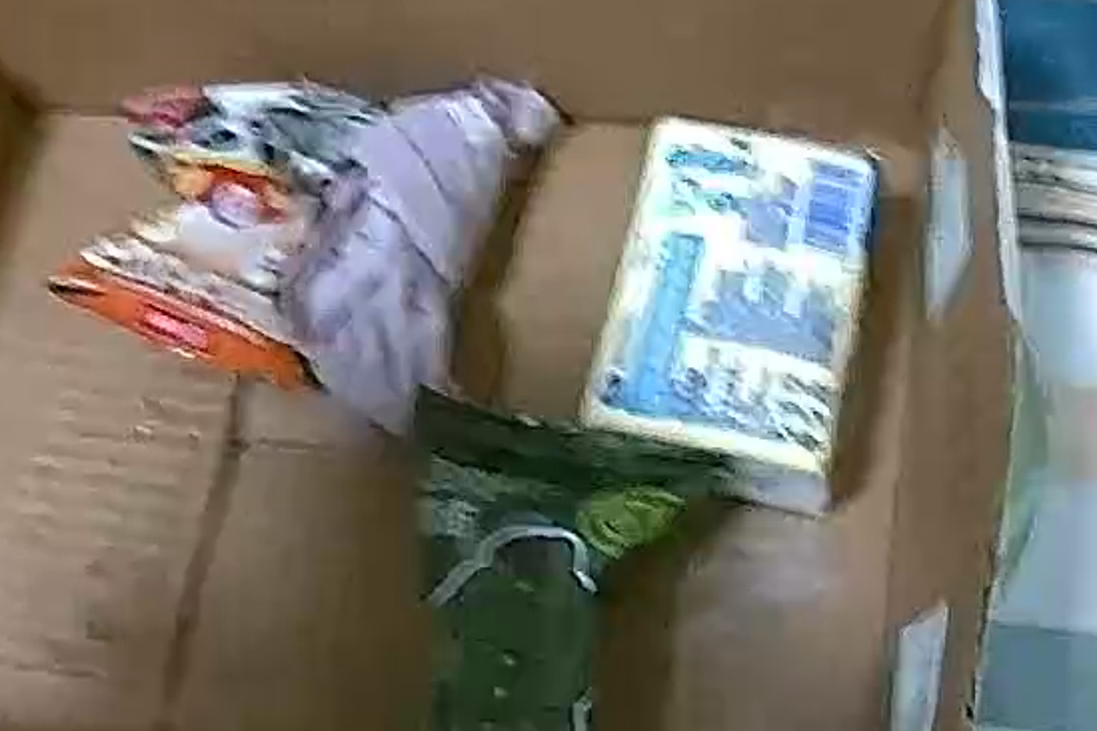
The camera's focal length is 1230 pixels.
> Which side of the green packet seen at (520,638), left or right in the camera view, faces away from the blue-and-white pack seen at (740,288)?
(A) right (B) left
B
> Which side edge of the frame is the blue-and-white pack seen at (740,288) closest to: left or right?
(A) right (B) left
A
